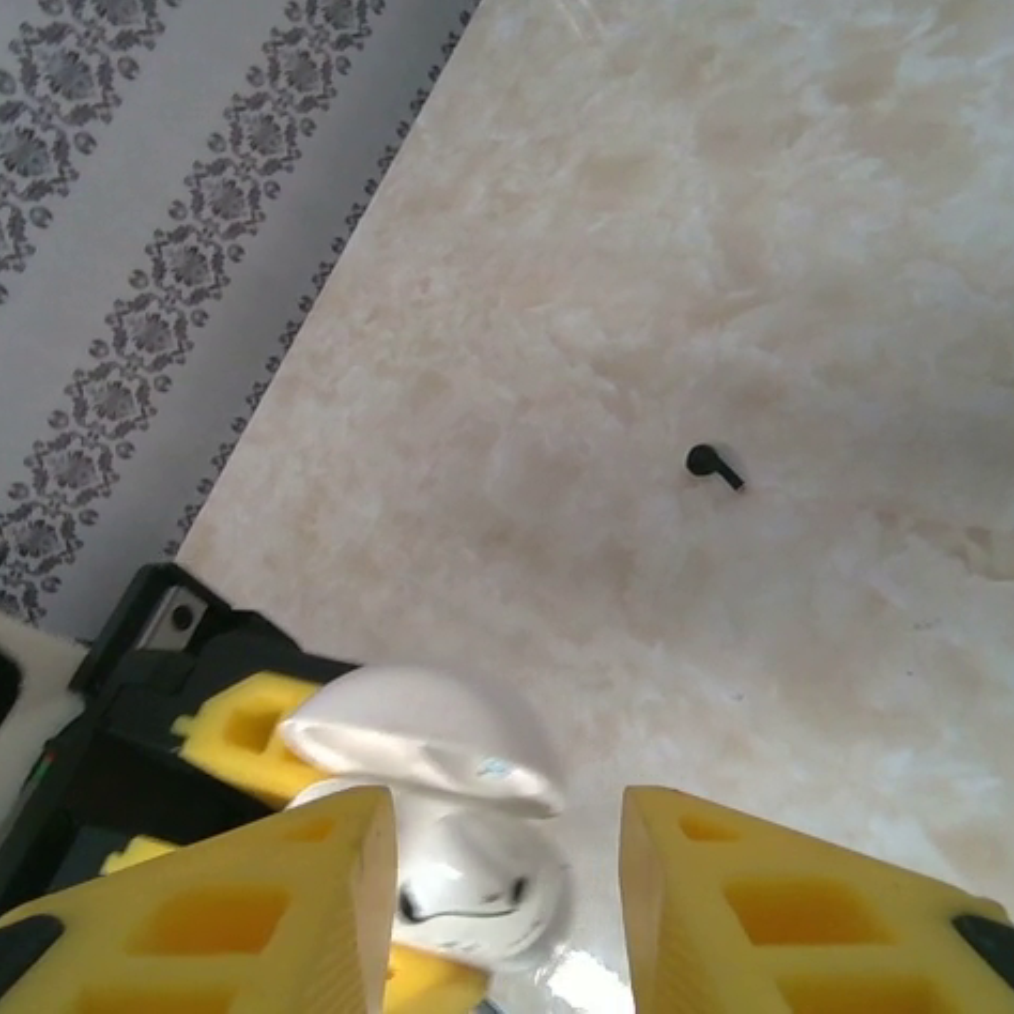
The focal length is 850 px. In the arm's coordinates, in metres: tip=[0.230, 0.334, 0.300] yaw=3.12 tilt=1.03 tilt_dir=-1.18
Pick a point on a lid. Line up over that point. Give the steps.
Lid: at (420, 726)
Where the gripper would land: (931, 884)
Offset right in the picture ≈ -0.024 m
Offset up in the picture ≈ 0.016 m
Picture right, in the arm's axes = (cos(yaw), sin(yaw)) = (cos(3.12), sin(3.12)) = (-1.000, 0.022)
Picture up, in the arm's axes = (-sin(yaw), cos(yaw)) = (-0.022, -1.000)
Move = offset right * picture right + offset up * picture up = -0.024 * (-1.000, 0.022) + 0.016 * (-0.022, -1.000) = (0.024, -0.017) m
New position = tip + move = (0.230, 0.334) + (0.024, -0.017) = (0.254, 0.317) m
Distance to move = sqrt(0.024^2 + (-0.017)^2) = 0.029 m
Lined up before the move (within 0.02 m)? 0.029 >= 0.02, so no
